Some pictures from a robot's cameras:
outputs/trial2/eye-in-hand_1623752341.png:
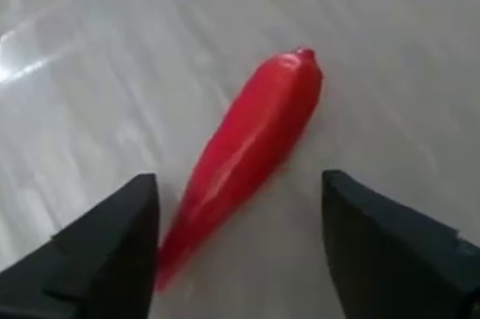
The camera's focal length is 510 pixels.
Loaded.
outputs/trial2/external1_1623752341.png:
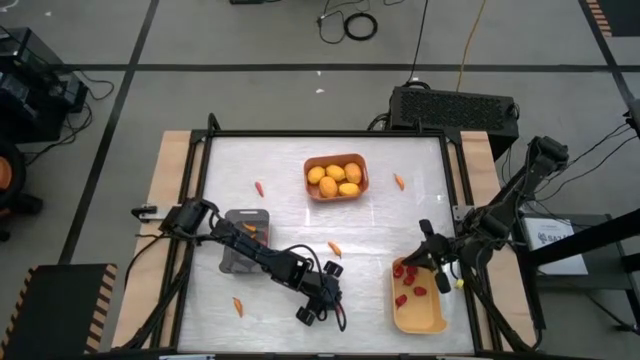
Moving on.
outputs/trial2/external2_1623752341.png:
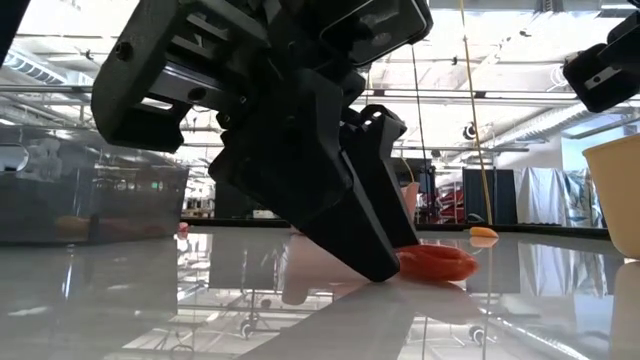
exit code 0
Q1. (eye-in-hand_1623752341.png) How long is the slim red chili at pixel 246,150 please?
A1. 5.4 cm

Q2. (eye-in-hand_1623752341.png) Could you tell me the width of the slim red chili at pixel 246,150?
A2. 1.3 cm

